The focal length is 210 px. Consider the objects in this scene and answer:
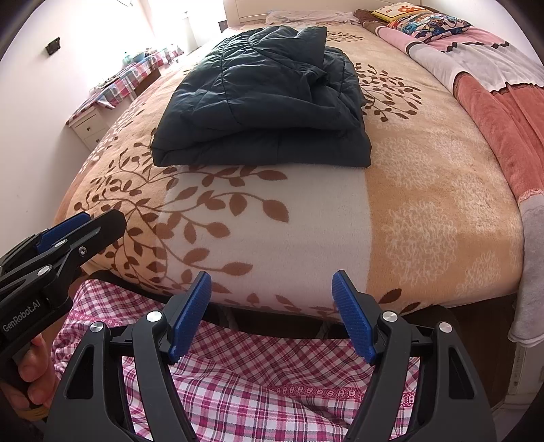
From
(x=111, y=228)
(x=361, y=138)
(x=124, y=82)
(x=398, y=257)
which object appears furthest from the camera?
(x=124, y=82)

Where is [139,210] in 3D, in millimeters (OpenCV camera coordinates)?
(-188, -18, 261)

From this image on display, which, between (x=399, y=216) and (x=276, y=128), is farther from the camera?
(x=276, y=128)

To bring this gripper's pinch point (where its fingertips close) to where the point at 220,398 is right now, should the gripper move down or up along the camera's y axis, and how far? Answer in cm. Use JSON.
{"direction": "down", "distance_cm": 11.7}

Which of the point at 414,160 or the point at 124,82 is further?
the point at 124,82

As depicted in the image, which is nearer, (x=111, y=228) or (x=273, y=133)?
(x=111, y=228)

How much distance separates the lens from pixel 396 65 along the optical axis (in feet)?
1.376

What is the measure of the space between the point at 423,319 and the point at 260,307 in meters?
0.222

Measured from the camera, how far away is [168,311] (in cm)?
7.6

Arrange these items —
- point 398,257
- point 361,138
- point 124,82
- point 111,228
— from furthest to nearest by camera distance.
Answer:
point 124,82 > point 361,138 > point 398,257 > point 111,228

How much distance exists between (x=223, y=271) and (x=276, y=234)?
0.073 meters

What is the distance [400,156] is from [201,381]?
14.05 inches

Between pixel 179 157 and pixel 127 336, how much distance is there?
0.776 ft

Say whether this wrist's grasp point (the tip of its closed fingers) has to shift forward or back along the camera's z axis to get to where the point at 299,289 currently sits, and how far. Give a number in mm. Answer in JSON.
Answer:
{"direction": "forward", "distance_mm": 83}

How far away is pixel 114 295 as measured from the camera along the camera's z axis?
258 millimetres

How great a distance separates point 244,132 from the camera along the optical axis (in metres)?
0.233

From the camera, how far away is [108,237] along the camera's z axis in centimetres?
9.6

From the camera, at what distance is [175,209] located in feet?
0.816

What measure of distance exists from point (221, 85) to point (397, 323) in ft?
0.899

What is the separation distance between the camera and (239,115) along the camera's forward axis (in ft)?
0.643

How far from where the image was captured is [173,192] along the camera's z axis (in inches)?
10.33

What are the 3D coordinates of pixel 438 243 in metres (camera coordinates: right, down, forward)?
(0.189, 0.022, 0.181)

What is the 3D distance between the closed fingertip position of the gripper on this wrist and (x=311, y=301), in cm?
10.7

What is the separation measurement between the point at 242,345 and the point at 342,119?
320 millimetres

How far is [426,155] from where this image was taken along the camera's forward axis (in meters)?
0.238

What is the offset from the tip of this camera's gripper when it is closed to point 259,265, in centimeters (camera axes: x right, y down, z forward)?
(-1.2, 0.8, 9.0)

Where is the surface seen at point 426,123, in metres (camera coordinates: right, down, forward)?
(0.284, -0.183, 0.272)
